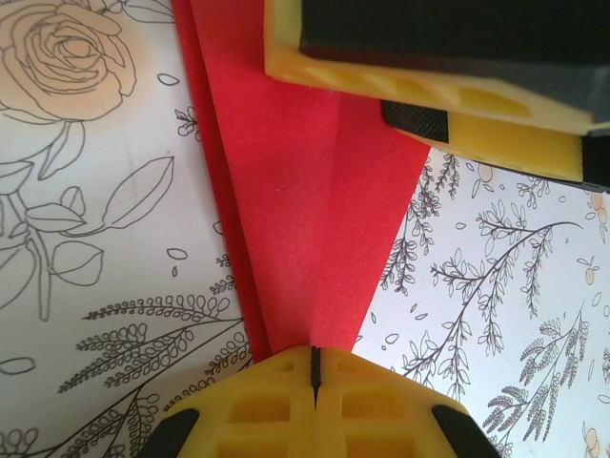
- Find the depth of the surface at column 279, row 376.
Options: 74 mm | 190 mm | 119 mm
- 74 mm
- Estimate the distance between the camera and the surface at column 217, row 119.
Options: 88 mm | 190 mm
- 88 mm
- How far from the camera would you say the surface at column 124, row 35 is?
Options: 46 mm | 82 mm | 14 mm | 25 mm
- 82 mm
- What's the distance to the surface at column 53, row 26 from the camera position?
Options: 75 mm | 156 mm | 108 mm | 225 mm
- 75 mm
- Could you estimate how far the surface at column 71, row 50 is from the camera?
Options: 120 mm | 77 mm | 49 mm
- 77 mm
